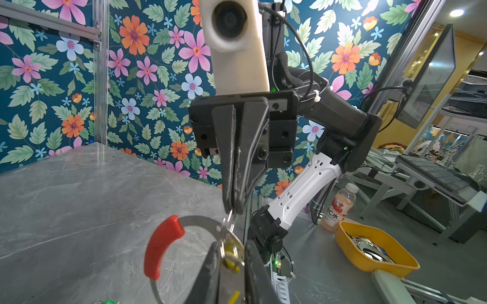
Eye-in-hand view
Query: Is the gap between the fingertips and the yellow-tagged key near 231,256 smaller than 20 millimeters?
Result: Yes.
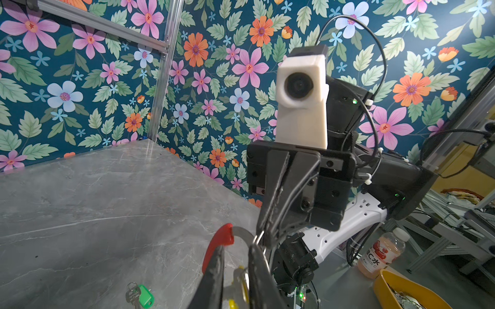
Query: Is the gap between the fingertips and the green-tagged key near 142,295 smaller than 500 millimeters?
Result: Yes.
